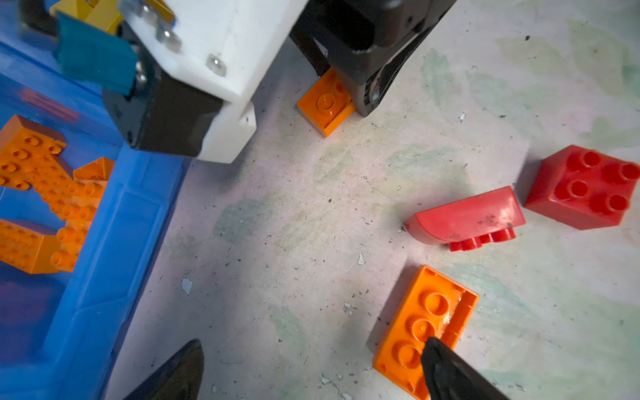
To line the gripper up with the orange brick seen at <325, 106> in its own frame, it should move 0.8 centimetres right and 8.0 centimetres up.
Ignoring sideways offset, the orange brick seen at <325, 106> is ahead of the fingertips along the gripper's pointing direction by 10.3 centimetres.
